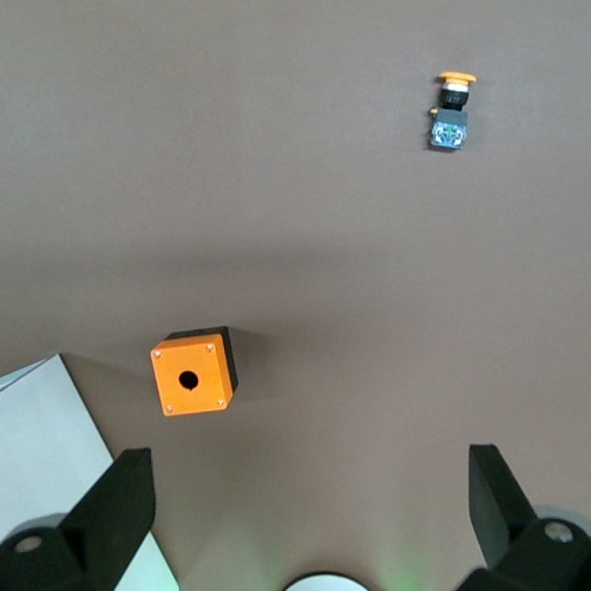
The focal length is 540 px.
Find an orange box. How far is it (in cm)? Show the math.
Pixel: (194, 368)
Endpoints: (156, 379), (233, 364)
Apparent size = √((233 − 156)² + (379 − 364)²) = 78 px
Physical size ≈ 8.3 cm
Distance from the camera = focal length × physical size ÷ apparent size = 540 × 8.3 ÷ 78 = 57.5 cm
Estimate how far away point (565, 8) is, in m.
0.557
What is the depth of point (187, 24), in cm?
57.2
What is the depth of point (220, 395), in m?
0.587
